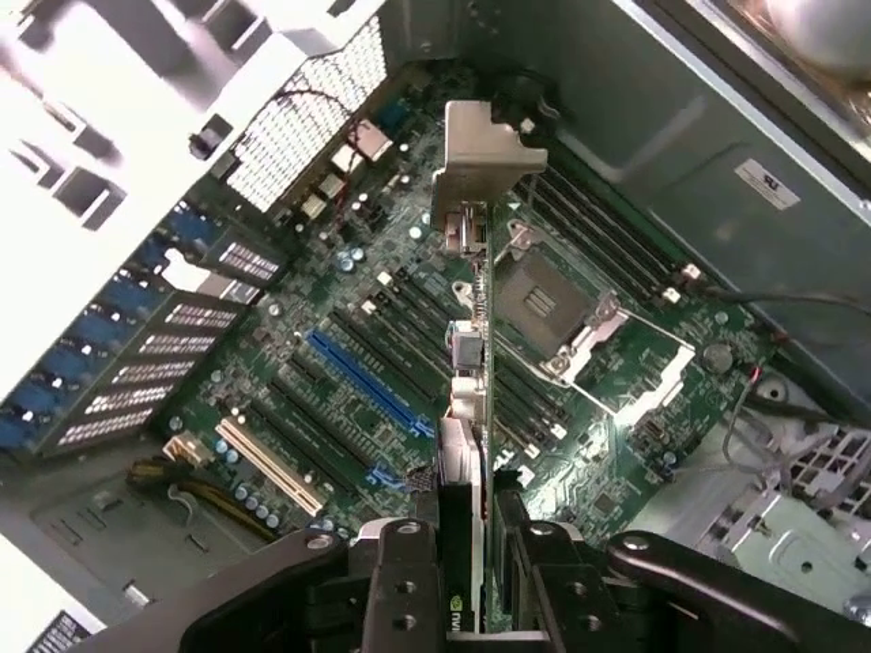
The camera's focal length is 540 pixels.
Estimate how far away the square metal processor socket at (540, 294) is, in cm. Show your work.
Physical size ≈ 4.8 cm
Edge pixels: (512, 326), (560, 272)
Apparent size = √((560 - 512)² + (326 - 272)²) = 72 px
Distance from the camera = focal length · physical size / apparent size = 540 · 4.8 / 72 = 36.0 cm
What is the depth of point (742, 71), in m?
0.212
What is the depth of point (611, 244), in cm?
35.7
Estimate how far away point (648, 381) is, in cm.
35.6
